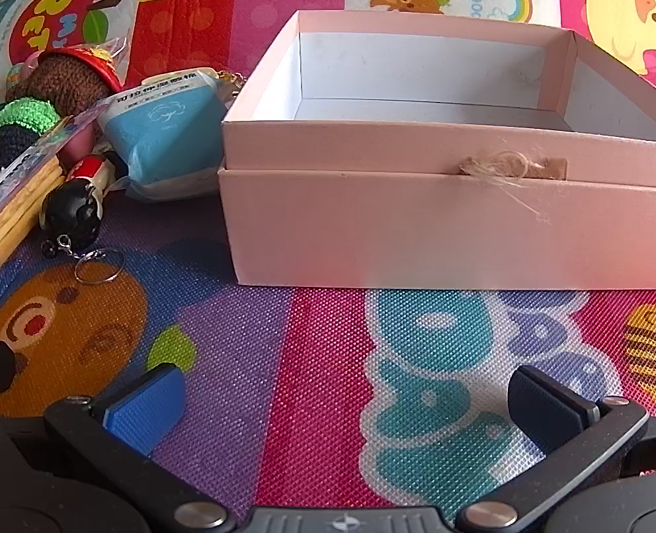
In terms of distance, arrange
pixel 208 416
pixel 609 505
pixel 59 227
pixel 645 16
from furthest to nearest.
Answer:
pixel 645 16 > pixel 59 227 > pixel 208 416 > pixel 609 505

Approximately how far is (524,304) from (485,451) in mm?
69

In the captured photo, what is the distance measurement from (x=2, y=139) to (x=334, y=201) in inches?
8.79

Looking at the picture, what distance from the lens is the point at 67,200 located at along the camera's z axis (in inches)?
7.91

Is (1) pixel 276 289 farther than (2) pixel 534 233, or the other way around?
(1) pixel 276 289

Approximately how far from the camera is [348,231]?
16.7 centimetres

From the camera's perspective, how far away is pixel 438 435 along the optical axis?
0.14 m

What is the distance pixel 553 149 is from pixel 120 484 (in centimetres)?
15.1

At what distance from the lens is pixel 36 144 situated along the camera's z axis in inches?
9.55

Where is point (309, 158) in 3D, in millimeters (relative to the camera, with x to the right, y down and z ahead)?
(-6, -33, 149)

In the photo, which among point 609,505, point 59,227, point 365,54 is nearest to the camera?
point 609,505

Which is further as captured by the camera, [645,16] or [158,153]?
[645,16]

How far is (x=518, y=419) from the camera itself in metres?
0.13

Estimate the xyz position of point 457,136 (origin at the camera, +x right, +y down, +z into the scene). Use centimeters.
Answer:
(4.0, -4.0, 14.6)

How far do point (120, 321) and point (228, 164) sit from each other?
7.9 centimetres

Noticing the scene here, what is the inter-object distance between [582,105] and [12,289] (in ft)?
1.15

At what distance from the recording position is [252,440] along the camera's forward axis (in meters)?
0.14

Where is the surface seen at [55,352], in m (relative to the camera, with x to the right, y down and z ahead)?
(-0.106, 0.034, 0.168)

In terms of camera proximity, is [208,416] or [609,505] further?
[208,416]

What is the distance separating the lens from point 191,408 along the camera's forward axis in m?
0.15

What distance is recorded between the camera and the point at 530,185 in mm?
153

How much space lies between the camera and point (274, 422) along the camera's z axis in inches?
5.83
